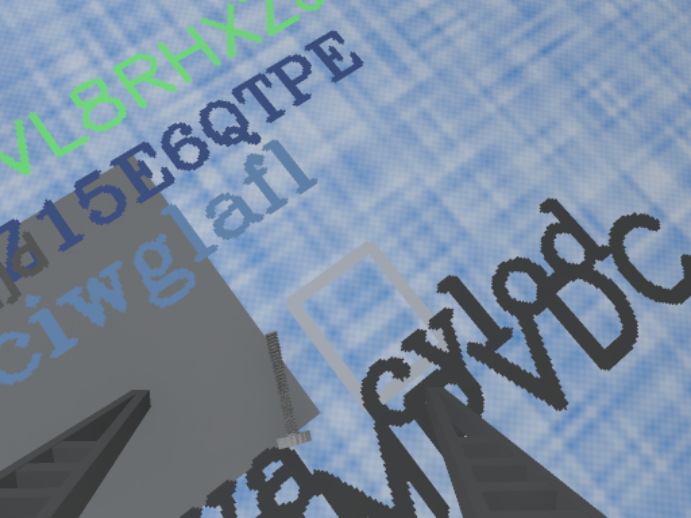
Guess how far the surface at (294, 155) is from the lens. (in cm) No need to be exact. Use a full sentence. The distance between the lens and the surface at (294, 155) is 13 centimetres.
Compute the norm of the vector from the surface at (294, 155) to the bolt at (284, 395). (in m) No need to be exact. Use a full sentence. Taking depth into account, the surface at (294, 155) and the bolt at (284, 395) are 0.06 metres apart.
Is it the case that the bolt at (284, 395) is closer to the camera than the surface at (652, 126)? yep
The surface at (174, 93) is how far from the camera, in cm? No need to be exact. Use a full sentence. The distance from the camera to the surface at (174, 93) is 14 centimetres.
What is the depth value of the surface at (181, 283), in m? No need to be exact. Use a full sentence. The surface at (181, 283) is at a depth of 0.12 metres.
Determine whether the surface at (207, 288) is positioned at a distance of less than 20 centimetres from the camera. yep
